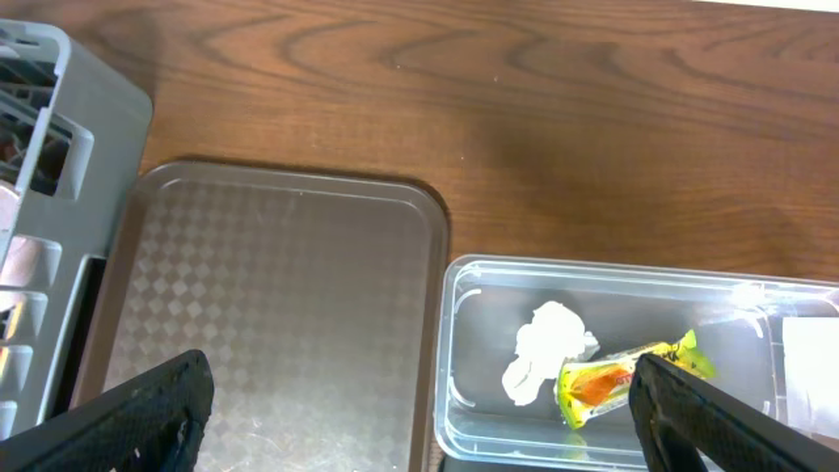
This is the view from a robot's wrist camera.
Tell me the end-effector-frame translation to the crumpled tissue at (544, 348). 10.5 cm to the right, then 16.0 cm down, then 21.0 cm forward.
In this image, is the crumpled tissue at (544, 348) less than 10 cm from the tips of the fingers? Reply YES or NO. NO.
